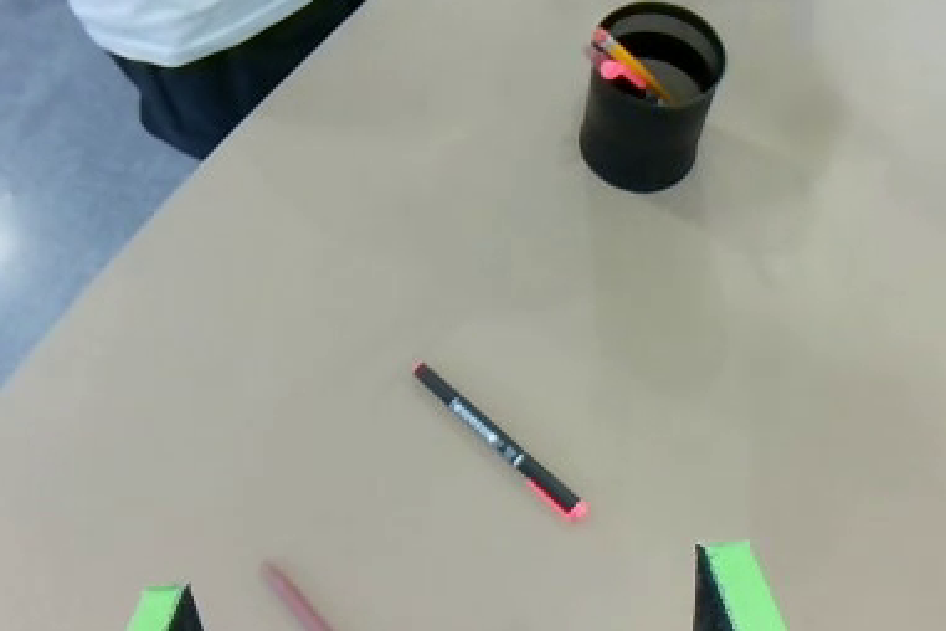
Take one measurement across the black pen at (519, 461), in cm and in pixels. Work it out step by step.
True span ~ 13.5 cm
Endpoints: (416, 370), (583, 518)
Span in pixels = sqrt((583 - 416)**2 + (518 - 370)**2) = 223 px
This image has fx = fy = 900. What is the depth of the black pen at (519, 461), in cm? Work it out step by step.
Depth = focal length * true span / span in pixels = 900 * 13.5 / 223 = 54.5 cm
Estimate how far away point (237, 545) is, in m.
0.523
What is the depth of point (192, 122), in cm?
94.4
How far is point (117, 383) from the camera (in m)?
0.566
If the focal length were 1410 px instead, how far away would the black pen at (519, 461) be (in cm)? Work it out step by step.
Depth = focal length * true span / span in pixels = 1410 * 13.5 / 223 = 85.4 cm
